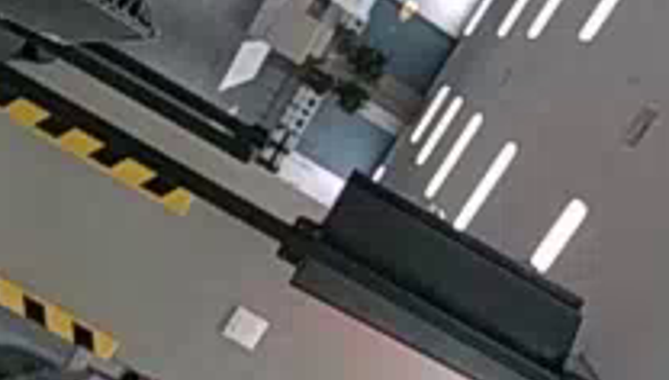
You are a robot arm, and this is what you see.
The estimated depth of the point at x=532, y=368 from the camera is 166 cm.
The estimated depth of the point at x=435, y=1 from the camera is 1220 cm.
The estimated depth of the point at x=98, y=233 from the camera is 243 cm.
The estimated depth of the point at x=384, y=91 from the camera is 1244 cm.
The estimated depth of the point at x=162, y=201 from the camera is 241 cm.
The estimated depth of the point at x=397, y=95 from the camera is 1243 cm.
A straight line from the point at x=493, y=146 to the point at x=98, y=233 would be 535 cm long.
